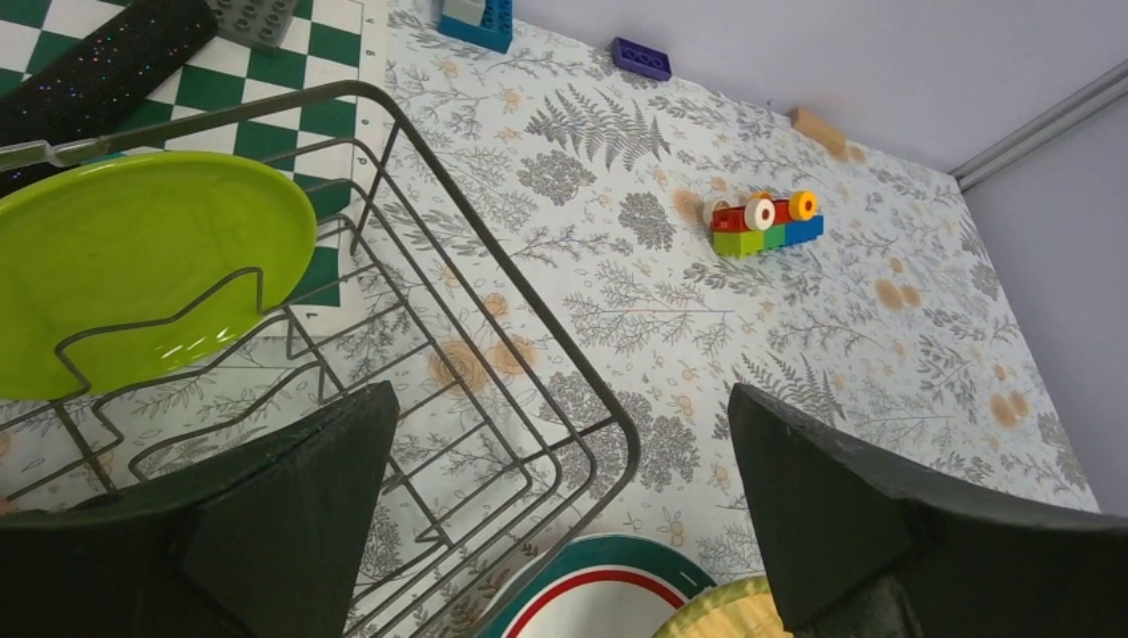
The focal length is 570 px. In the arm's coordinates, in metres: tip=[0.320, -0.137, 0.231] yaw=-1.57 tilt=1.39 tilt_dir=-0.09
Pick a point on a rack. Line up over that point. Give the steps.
Rack: pixel (448, 552)
Going straight down, the gripper lands at: (400, 524)
Error right in the picture: about 0.027 m
Error up in the picture: about -0.014 m
Picture right, in the arm's axes = (cos(yaw), sin(yaw)) = (cos(-1.57), sin(-1.57)) = (0.001, -1.000)
Picture up, in the arm's axes = (-sin(yaw), cos(yaw)) = (1.000, 0.001)
Move = error right * picture right + error up * picture up = 0.027 * (0.001, -1.000) + (-0.014) * (1.000, 0.001) = (-0.014, -0.027) m
New position = tip + move = (0.320, -0.137) + (-0.014, -0.027) = (0.306, -0.164) m
Length of the move = sqrt((-0.014)^2 + (-0.027)^2) = 0.030 m
Lined up before moving (within 0.02 m)? 0.030 >= 0.02, so no
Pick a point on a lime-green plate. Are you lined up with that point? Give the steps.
Lime-green plate: pixel (127, 233)
Going straight down, the gripper lands at: (400, 524)
Error right in the picture: about -0.137 m
Error up in the picture: about 0.082 m
Picture right, in the arm's axes = (cos(yaw), sin(yaw)) = (cos(-1.57), sin(-1.57)) = (0.001, -1.000)
Picture up, in the arm's axes = (-sin(yaw), cos(yaw)) = (1.000, 0.001)
Move = error right * picture right + error up * picture up = -0.137 * (0.001, -1.000) + 0.082 * (1.000, 0.001) = (0.082, 0.137) m
New position = tip + move = (0.320, -0.137) + (0.082, 0.137) = (0.402, 0.000) m
Length of the move = sqrt(0.082^2 + 0.137^2) = 0.160 m
Lined up (within 0.02 m)? 0.160 >= 0.02, so no
